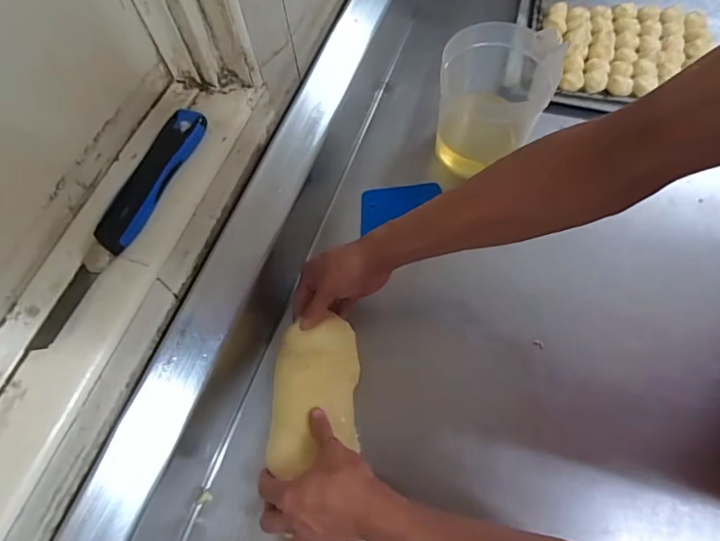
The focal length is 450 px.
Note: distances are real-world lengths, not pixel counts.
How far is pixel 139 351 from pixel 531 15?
2.629 feet

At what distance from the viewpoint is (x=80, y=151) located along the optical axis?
36.1 centimetres

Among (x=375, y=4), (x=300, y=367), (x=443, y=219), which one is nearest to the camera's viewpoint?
(x=443, y=219)

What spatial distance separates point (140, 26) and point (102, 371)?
286mm

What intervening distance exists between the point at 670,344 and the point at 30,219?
678 millimetres

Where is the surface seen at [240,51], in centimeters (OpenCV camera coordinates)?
(-11.1, -20.3, 41.9)

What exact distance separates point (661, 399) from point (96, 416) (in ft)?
1.959

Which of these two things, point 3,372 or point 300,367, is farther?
point 300,367

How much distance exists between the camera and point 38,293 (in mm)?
349

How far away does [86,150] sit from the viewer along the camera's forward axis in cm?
36.6

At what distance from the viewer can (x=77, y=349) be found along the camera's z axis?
1.120ft

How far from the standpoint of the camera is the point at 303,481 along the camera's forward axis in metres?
0.405

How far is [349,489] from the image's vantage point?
1.264ft

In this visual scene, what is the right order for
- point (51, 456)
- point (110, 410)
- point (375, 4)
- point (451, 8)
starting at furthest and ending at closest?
point (451, 8)
point (375, 4)
point (110, 410)
point (51, 456)

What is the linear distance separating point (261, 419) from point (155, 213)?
0.270m

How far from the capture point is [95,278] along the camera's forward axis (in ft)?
1.182

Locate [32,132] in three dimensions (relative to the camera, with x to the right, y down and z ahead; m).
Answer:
(-0.241, -0.101, 0.331)

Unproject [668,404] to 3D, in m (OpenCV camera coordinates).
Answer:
(0.366, 0.159, 0.536)

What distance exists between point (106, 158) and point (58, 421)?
21.3 centimetres

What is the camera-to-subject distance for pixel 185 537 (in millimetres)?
466

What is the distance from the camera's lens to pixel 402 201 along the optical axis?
2.089ft

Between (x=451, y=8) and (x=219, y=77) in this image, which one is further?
(x=451, y=8)

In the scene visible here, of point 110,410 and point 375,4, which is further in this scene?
point 375,4
